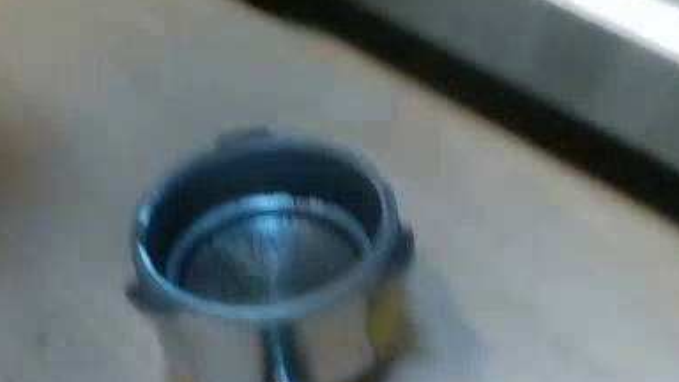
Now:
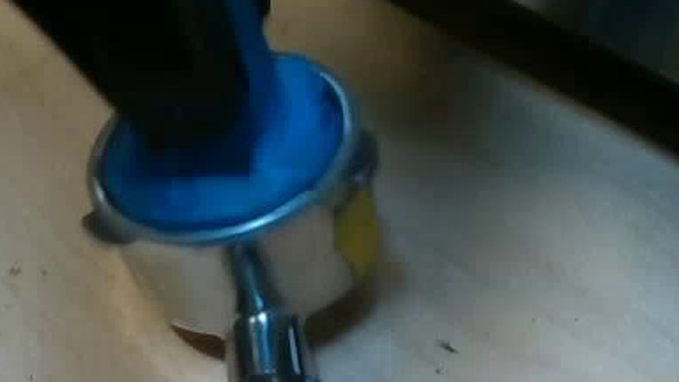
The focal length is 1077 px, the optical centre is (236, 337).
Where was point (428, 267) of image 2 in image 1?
[442, 337]
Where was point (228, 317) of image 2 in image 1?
out of view
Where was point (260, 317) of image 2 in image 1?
out of view
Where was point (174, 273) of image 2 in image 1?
[201, 346]
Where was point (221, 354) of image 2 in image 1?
out of view
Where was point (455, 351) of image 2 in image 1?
out of view
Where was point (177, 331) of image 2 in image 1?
out of view
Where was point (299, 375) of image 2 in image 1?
out of view
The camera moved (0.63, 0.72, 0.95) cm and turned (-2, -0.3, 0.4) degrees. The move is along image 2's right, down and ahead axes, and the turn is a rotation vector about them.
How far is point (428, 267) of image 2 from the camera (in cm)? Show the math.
Same point in image 1: (442, 337)
Lens distortion: small
Corrected for the turn = (442, 337) rotated by (2, 0.3, -0.4) degrees = (448, 298)
Shift in y = 298 − 267 = 31 px
Pixels from centre = 298 − 337 = -39 px
Depth = (focal length × move down − pixels from centre × move ahead) ÷ shift = (1077 × 0.72 − (-39) × 0.95) ÷ 31 = (775.44 − (-37.05)) ÷ 31 = 812.49 ÷ 31 = 26.2 cm
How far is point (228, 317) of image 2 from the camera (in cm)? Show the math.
Same point in image 1: out of view, so can't triangulate
Depth ≈ 22.5 cm
